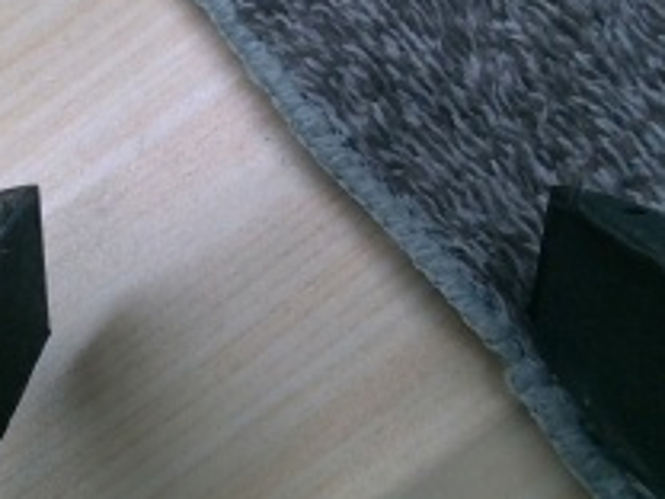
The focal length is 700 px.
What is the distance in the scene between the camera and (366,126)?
12.1 centimetres

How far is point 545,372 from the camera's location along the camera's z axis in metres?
0.102

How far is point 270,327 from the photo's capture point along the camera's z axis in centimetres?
11.0

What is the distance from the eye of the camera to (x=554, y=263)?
0.091 meters

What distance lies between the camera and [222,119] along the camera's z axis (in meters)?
0.121

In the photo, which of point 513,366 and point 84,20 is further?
point 84,20

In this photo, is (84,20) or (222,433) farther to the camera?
(84,20)

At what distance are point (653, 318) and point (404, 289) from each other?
0.041 metres

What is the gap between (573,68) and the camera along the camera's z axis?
10.7cm

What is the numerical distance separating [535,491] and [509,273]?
0.031 m

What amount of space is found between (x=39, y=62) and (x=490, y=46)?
0.271ft

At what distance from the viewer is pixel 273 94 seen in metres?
0.121

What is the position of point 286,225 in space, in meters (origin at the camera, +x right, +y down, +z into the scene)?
(-0.008, -0.004, 0.116)

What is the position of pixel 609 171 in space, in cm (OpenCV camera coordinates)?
(3.8, -1.1, 10.2)

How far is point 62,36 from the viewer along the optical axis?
0.415ft

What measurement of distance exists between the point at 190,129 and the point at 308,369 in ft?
0.153

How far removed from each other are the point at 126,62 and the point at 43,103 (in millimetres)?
17

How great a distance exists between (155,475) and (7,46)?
8.5 centimetres

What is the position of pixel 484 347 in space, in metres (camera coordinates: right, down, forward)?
(0.022, 0.014, 0.109)

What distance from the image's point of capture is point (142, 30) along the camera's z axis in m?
0.127
